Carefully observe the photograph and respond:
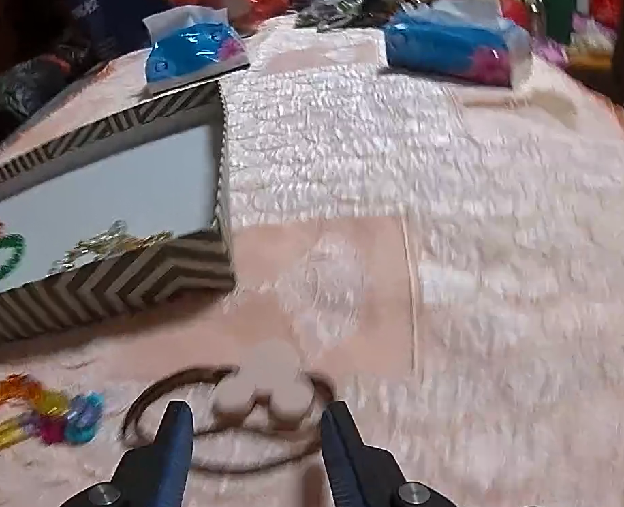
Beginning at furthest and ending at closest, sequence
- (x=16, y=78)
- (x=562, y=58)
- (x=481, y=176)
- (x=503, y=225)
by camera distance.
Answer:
(x=562, y=58) → (x=16, y=78) → (x=481, y=176) → (x=503, y=225)

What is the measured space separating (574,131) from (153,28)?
19.70 inches

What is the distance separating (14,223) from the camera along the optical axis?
0.30 metres

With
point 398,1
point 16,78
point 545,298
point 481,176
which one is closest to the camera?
point 545,298

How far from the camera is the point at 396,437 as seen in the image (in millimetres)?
133

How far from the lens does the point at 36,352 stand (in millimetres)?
186

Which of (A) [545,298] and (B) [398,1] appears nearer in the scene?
(A) [545,298]

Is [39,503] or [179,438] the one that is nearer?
[179,438]

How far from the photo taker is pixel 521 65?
34.7 cm

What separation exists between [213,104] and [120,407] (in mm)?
281

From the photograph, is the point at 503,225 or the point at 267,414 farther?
the point at 503,225

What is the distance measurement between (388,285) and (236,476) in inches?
4.08

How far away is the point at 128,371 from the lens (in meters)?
0.17

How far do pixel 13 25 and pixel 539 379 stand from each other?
5.605ft

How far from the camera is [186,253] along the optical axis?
0.18 metres

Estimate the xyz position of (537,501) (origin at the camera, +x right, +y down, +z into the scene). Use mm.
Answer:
(77, 76, 105)

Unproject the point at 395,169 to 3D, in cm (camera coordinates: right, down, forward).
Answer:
(5.3, -5.3, 25.8)

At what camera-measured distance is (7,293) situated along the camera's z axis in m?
0.17

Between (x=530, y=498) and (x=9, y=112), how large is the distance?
1.04 meters

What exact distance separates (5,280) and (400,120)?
31.6 cm

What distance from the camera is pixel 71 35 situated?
1.10 metres

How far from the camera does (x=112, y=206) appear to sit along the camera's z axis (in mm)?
283

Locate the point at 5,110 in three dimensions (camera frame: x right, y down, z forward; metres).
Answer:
(-0.660, -0.350, 0.720)
